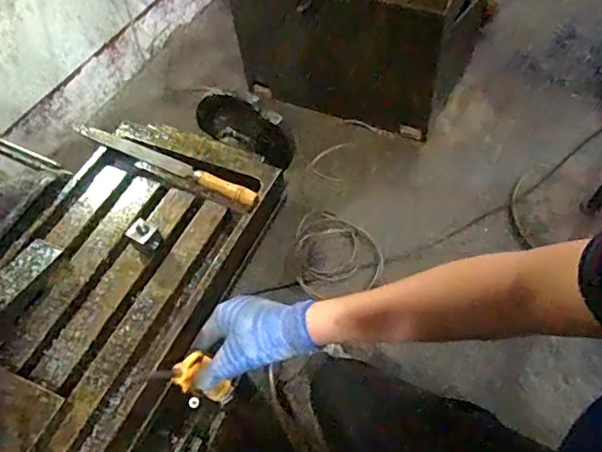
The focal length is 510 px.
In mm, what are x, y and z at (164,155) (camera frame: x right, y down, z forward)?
(-170, -87, 640)

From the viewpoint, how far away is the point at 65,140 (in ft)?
6.491

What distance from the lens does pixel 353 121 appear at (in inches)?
72.12

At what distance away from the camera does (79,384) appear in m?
0.485

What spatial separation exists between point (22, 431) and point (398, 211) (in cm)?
150.0

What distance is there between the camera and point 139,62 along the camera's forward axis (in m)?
2.145

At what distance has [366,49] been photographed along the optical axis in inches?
69.47

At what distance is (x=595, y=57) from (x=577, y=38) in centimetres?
12.4

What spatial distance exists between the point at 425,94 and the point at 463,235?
0.742 metres

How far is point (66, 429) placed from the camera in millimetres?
460

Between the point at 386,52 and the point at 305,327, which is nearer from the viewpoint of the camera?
the point at 305,327

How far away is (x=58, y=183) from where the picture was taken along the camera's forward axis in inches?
24.82

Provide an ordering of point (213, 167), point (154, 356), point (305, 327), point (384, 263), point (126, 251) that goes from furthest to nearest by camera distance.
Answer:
1. point (384, 263)
2. point (213, 167)
3. point (126, 251)
4. point (154, 356)
5. point (305, 327)

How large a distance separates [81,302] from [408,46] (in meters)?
1.566

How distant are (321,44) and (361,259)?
0.792 metres

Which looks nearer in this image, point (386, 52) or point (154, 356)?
point (154, 356)

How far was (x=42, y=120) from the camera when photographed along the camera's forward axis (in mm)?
1854

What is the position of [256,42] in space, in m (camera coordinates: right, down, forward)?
(-0.157, -0.659, 1.849)

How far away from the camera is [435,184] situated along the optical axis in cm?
181.9

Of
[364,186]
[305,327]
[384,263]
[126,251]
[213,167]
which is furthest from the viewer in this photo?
[364,186]

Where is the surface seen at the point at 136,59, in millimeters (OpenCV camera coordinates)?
(-677, -687, 2132)

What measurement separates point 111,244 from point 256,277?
2.998 feet

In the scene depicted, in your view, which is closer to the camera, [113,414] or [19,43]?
[113,414]
